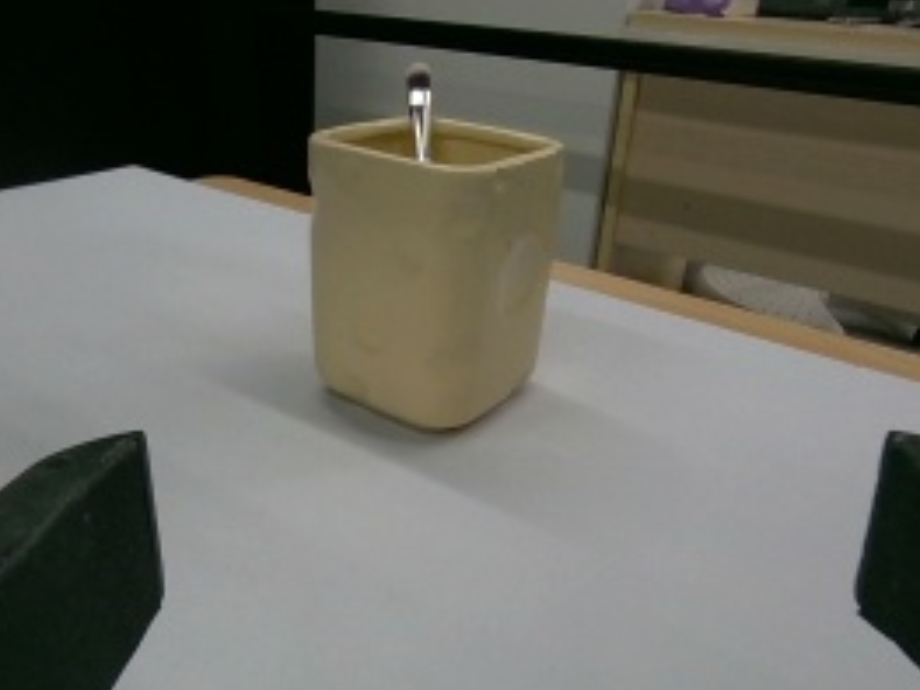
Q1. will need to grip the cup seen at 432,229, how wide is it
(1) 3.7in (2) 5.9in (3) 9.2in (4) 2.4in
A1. 1

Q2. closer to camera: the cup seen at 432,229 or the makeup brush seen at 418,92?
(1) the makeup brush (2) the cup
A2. 2

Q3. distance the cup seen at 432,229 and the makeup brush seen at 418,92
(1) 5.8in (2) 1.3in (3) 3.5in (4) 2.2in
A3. 3

